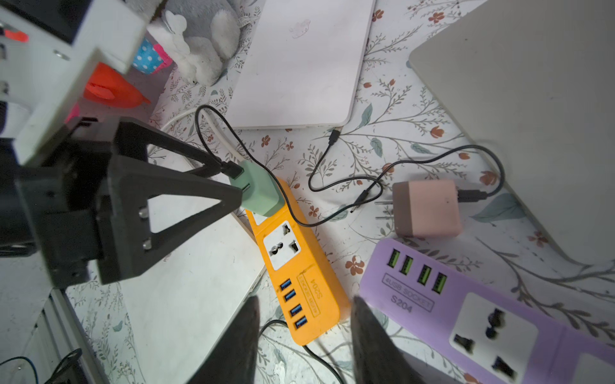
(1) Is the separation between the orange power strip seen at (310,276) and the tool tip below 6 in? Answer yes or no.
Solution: yes
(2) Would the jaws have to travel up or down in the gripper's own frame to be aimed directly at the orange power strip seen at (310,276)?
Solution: down
